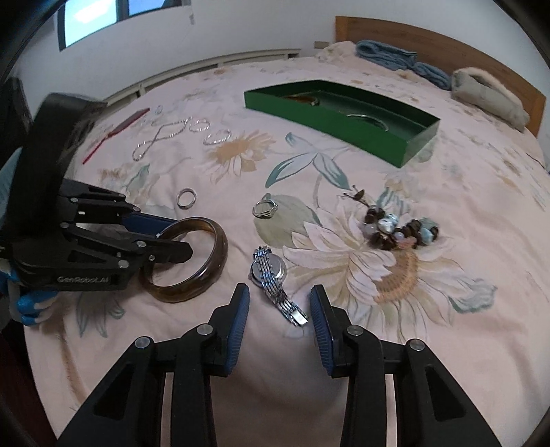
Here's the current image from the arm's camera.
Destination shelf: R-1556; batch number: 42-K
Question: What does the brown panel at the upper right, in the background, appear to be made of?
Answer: Wood

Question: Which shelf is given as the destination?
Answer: R-1556

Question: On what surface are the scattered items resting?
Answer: The items are resting on a bed covered with a pale pink floral spread.

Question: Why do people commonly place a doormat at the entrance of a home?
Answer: A doormat allows people to wipe dirt and moisture from their shoes before entering.

Question: does the camera sit more than 2 inches from the silver watch at pixel (273, 279)
Return JSON.
Answer: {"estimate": true}

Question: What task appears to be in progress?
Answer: Picking up or sorting jewellery

